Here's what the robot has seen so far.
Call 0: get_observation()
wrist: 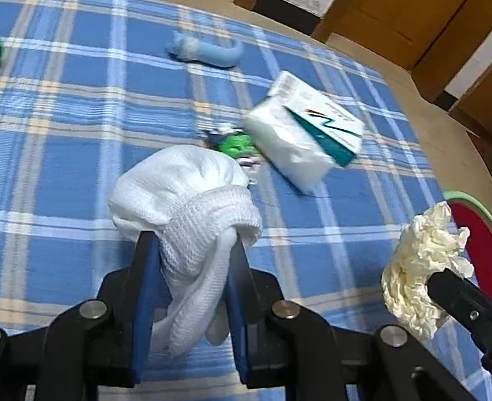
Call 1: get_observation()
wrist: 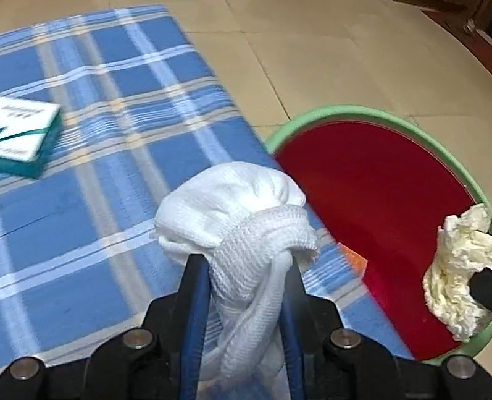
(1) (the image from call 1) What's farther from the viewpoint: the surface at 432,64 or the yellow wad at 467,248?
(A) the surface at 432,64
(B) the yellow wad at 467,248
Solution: (A) the surface at 432,64
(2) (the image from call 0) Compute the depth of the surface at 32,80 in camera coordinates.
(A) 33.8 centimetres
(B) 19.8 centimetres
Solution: (B) 19.8 centimetres
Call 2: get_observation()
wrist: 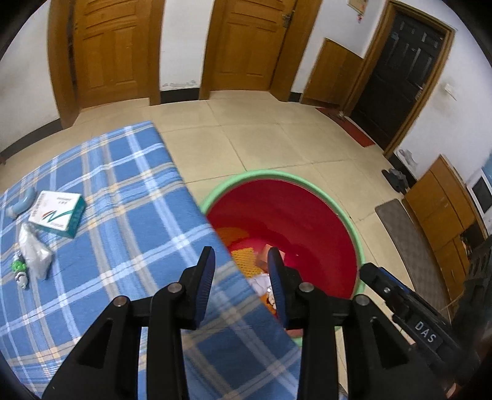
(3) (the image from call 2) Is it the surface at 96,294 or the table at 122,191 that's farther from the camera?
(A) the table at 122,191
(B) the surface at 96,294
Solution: (A) the table at 122,191
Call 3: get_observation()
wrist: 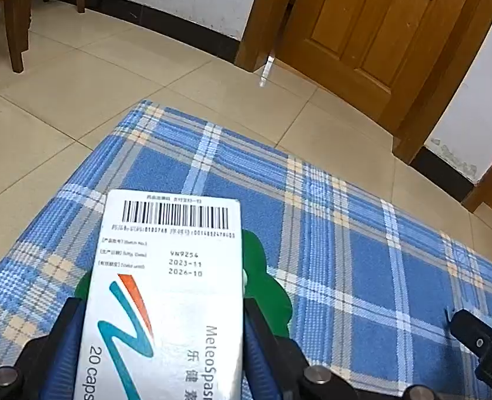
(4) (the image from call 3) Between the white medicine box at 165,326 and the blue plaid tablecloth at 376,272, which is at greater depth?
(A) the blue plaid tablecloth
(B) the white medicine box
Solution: (A) the blue plaid tablecloth
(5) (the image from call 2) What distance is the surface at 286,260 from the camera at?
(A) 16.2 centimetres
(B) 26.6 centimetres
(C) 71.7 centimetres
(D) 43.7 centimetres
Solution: (D) 43.7 centimetres
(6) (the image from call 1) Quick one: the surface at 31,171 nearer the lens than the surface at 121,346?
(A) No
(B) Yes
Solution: (A) No
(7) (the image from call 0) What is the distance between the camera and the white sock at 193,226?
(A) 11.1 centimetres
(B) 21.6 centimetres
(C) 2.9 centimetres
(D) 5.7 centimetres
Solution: (A) 11.1 centimetres
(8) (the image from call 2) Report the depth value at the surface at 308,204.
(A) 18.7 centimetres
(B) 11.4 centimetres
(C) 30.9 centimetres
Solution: (C) 30.9 centimetres
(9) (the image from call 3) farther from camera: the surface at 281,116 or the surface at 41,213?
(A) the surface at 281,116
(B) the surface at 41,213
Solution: (A) the surface at 281,116
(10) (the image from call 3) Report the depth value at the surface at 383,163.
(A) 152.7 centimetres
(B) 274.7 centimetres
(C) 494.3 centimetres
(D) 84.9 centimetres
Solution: (A) 152.7 centimetres
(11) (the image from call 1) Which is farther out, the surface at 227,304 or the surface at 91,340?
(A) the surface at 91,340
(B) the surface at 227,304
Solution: (A) the surface at 91,340
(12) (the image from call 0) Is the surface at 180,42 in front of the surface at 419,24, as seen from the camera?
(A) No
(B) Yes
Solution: (B) Yes
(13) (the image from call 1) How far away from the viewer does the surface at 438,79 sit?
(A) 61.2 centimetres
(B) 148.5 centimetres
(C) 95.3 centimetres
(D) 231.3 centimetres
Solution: (B) 148.5 centimetres
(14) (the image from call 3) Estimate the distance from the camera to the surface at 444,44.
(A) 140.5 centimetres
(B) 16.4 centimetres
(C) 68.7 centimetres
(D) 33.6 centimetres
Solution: (A) 140.5 centimetres
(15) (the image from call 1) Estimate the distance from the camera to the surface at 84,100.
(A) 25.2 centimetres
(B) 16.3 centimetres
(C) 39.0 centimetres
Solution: (A) 25.2 centimetres
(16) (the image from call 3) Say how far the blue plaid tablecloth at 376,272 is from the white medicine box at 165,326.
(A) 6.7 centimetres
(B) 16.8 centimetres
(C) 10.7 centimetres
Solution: (B) 16.8 centimetres
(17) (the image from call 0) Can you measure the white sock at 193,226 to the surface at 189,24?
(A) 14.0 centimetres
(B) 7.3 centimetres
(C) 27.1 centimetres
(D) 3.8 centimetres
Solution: (C) 27.1 centimetres
